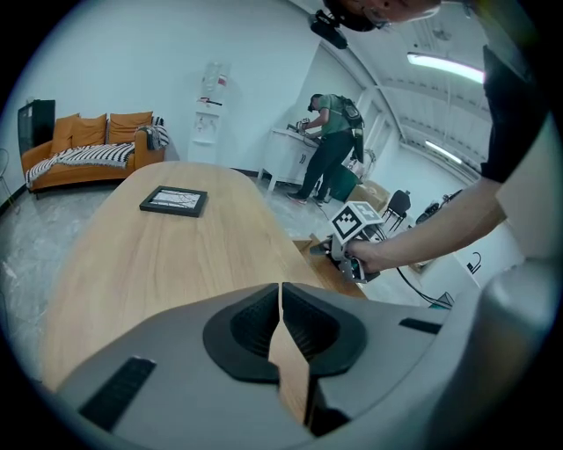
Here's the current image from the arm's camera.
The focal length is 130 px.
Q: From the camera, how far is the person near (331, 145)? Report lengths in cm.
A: 138.5
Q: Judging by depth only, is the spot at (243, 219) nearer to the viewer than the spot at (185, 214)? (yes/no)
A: no
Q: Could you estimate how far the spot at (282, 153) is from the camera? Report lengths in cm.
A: 152.9
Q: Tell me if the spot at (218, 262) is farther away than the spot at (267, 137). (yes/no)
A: no
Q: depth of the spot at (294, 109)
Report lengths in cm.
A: 167.6
